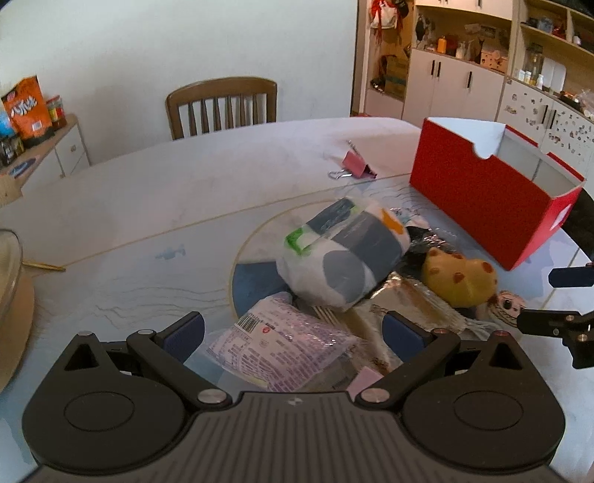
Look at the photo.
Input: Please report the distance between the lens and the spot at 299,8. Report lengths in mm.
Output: 869 mm
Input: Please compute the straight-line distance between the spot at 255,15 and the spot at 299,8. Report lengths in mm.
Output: 198 mm
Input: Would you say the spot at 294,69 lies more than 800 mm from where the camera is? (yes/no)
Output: yes
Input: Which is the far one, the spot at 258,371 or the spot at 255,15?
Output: the spot at 255,15
